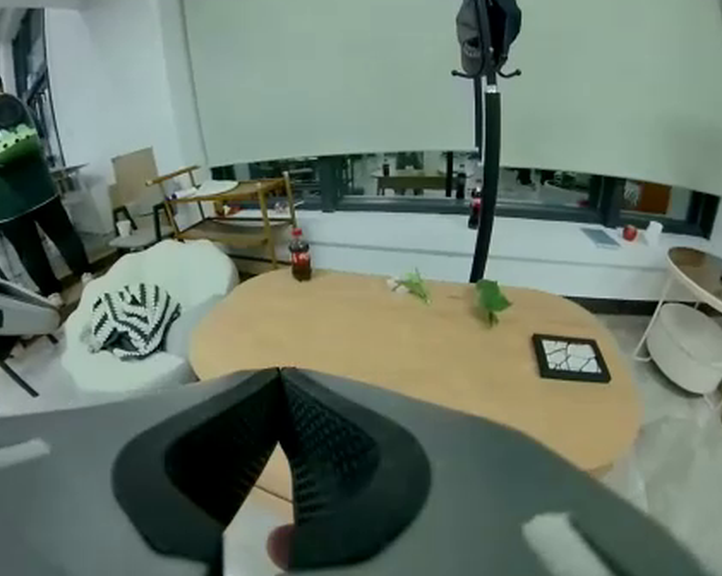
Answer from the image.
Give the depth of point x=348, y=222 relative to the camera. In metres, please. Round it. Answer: 1.5
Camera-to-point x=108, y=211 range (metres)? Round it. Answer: 1.6
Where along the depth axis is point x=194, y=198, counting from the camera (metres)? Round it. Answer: 1.0
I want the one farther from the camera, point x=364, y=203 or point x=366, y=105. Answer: point x=364, y=203
